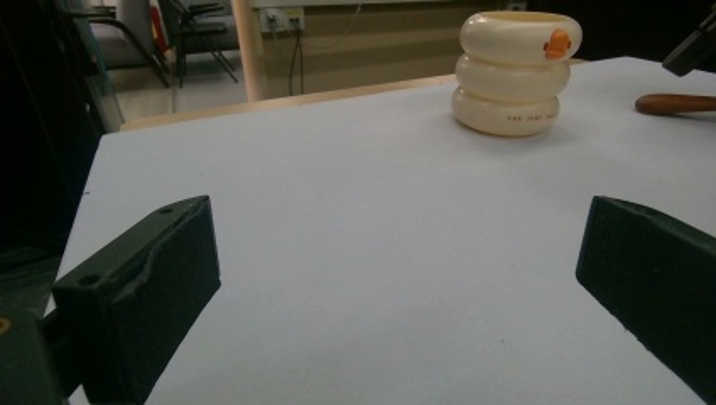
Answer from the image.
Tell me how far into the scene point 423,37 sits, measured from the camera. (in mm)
~1660mm
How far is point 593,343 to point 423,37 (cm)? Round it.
~171cm
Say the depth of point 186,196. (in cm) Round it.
~27cm
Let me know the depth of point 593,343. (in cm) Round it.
~16cm
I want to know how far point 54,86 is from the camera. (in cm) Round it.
~106cm
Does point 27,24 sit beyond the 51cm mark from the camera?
yes
